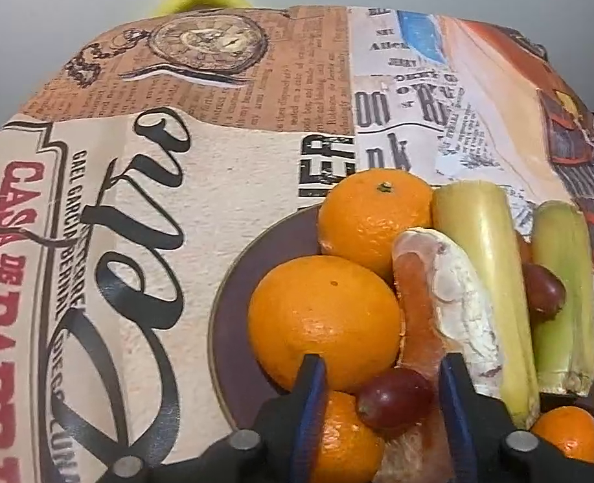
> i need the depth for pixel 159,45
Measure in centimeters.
35.6 centimetres.
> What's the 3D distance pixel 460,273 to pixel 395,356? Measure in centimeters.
4.2 centimetres.
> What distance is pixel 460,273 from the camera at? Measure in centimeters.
13.1 centimetres.
